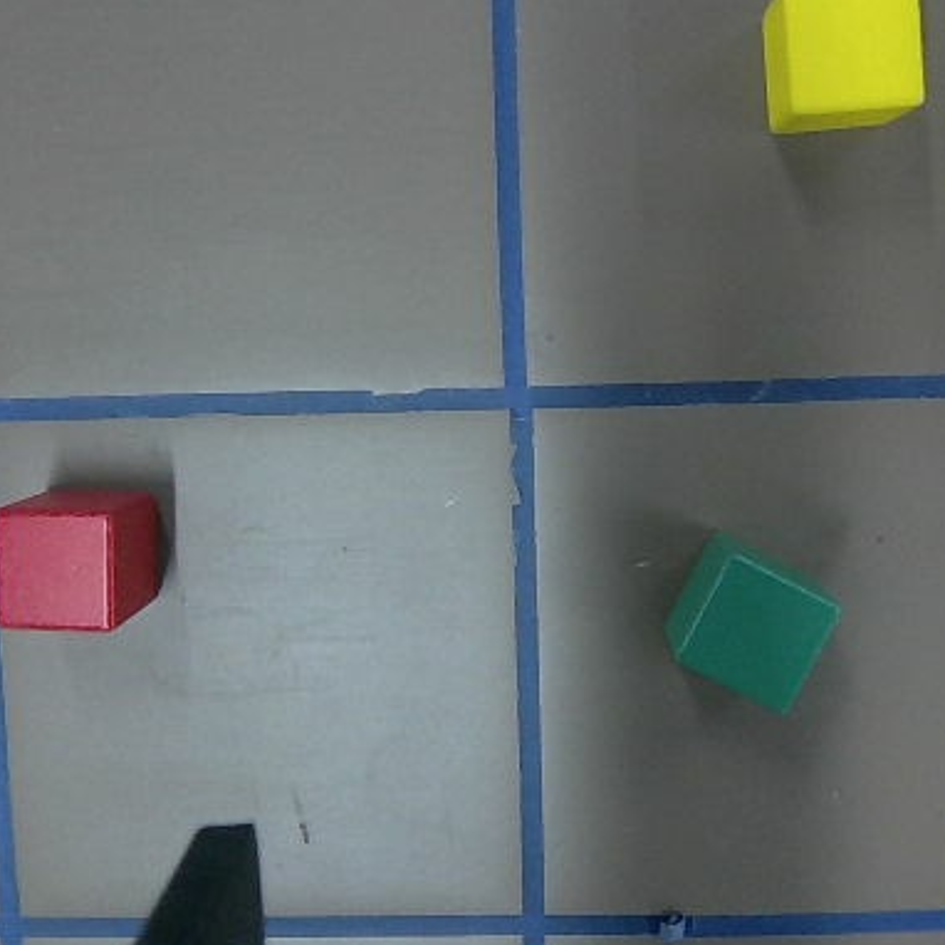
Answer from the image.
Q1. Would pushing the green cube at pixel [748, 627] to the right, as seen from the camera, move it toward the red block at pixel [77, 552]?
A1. no

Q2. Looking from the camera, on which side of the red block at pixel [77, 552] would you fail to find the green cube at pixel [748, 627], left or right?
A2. left

